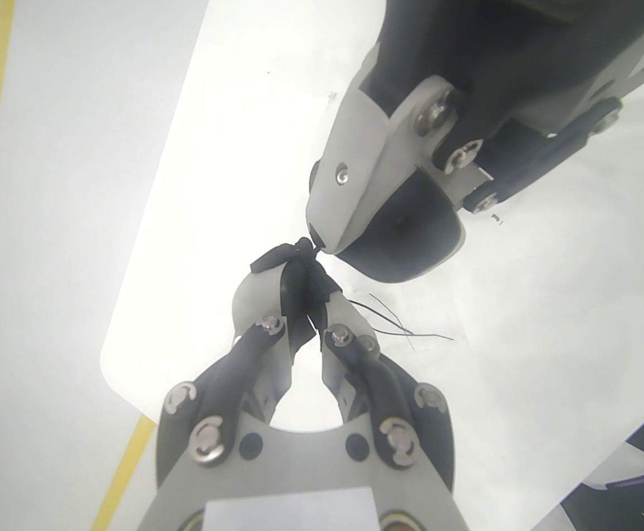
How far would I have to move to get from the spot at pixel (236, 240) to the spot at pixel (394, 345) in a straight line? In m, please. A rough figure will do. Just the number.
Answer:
0.23
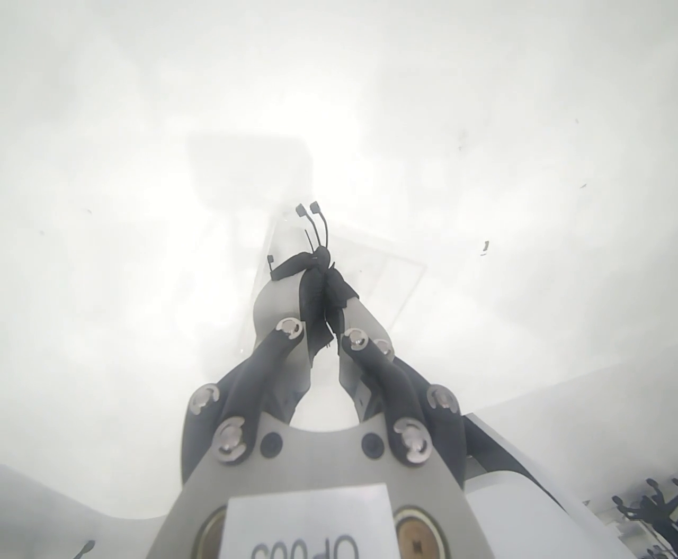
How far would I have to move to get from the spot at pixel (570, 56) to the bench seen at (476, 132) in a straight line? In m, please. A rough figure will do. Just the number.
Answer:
0.06
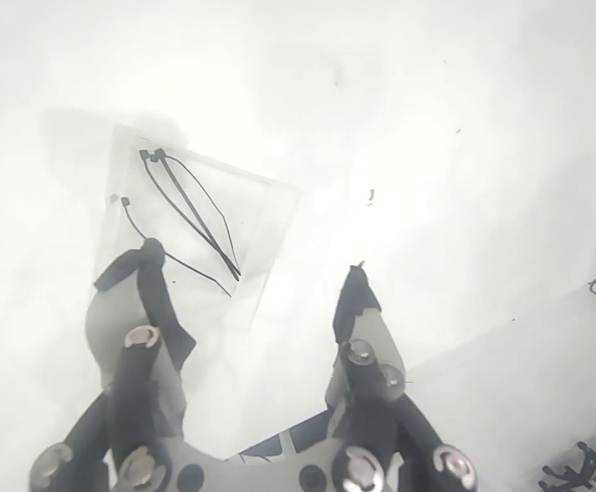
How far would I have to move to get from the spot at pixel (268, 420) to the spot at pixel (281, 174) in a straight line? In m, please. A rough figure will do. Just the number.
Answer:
0.24
